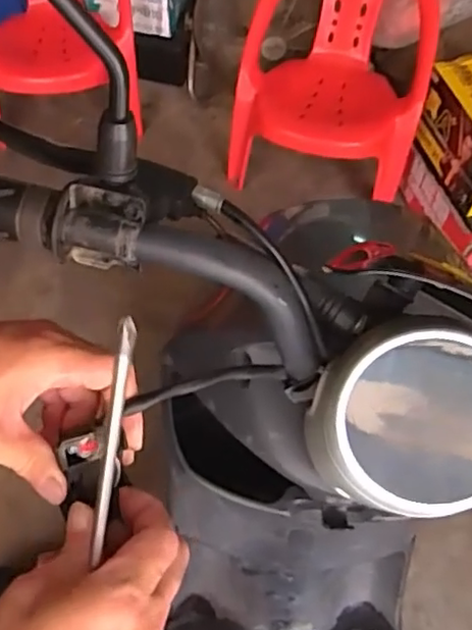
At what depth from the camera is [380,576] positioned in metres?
1.013

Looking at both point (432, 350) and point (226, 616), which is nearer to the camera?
point (432, 350)

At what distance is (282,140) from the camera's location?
1.667 m

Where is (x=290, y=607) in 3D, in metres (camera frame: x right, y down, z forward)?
(0.078, 0.434, 0.972)

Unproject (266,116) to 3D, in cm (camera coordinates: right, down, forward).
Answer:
(7.8, -53.2, 169.8)

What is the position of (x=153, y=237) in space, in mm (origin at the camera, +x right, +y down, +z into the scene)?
(-43, -41, 326)

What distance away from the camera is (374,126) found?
1643 millimetres

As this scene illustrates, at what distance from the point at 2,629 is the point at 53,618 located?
2.6cm

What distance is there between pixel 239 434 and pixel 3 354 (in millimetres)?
232

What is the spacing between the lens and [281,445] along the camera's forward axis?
48.9cm

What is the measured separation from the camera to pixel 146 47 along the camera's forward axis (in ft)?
6.806

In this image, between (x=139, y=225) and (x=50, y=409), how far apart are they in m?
0.136

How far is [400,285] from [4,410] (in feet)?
0.849

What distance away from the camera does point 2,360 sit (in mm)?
322

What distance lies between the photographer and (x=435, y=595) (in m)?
1.330

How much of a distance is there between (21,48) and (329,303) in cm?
181.0

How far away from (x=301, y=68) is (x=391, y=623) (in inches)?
54.68

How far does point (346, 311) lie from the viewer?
1.378 ft

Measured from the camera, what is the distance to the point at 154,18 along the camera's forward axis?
1927mm
